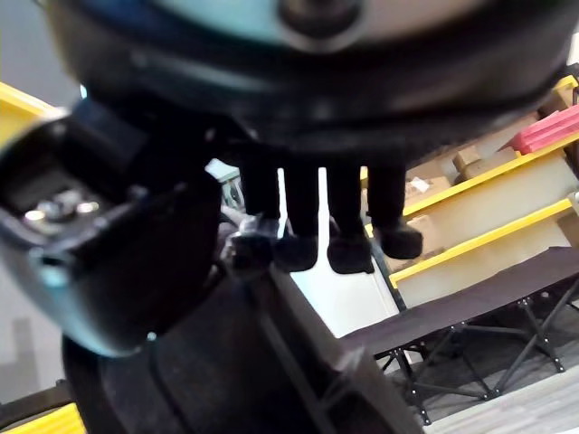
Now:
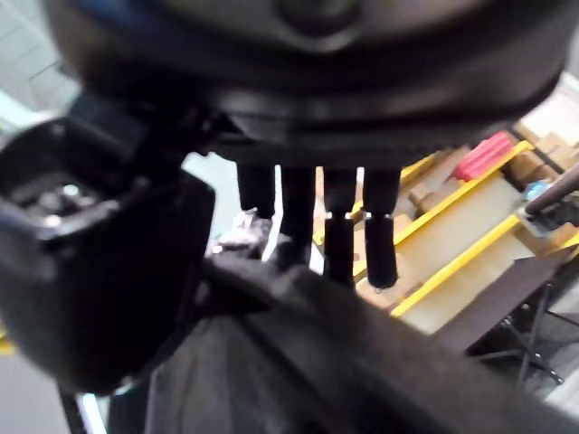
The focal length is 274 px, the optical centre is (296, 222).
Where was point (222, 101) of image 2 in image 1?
on the gripper
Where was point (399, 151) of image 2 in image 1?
on the gripper
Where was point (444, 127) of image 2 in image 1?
on the gripper
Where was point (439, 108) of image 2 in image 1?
on the gripper
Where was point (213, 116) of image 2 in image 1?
on the gripper
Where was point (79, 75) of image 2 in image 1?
on the gripper
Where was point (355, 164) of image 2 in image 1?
on the gripper
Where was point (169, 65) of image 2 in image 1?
on the gripper
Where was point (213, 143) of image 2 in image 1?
on the gripper
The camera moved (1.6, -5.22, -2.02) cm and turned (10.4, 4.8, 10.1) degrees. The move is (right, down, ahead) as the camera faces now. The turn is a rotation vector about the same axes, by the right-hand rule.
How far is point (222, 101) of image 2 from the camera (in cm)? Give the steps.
In image 1: it moves with the camera, so can't triangulate
Depth by eye ≈ 5.2 cm
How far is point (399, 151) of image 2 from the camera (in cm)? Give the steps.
In image 1: it moves with the camera, so can't triangulate
Depth by eye ≈ 6.9 cm
